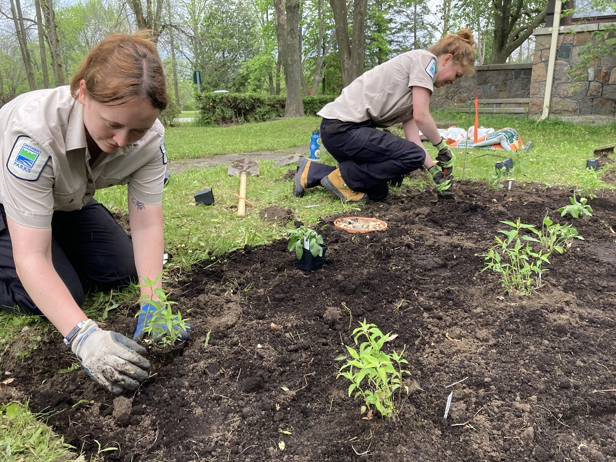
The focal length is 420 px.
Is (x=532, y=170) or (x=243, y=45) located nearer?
(x=532, y=170)

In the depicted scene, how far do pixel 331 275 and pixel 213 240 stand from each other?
897mm

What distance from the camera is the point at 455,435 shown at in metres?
1.24

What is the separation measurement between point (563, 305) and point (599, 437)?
0.71 m

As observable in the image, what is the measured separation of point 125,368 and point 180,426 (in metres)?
0.26

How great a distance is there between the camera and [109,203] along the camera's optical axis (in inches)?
134

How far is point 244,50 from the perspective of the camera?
27.3 meters

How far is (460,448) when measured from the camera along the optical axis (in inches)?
47.0

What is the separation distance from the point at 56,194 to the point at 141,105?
64 cm

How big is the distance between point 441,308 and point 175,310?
1.22 meters

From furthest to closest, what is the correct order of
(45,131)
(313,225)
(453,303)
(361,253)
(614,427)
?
(313,225) > (361,253) > (453,303) > (45,131) > (614,427)

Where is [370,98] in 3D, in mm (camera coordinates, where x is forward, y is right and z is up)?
(3250, 482, 1024)

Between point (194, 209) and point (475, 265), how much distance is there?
87.2 inches

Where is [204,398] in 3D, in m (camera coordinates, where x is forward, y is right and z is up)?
(1.43, -0.35, -0.57)

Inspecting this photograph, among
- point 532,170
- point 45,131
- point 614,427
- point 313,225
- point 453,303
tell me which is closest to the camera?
point 614,427

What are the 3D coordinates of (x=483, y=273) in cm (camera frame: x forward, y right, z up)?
(211, 88, -21)

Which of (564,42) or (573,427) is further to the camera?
(564,42)

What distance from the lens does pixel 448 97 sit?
1134 centimetres

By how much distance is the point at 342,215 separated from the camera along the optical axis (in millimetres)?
3203

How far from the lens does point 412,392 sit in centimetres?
139

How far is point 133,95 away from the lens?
1.32 m

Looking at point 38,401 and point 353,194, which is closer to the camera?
point 38,401

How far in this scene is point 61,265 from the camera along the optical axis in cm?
195
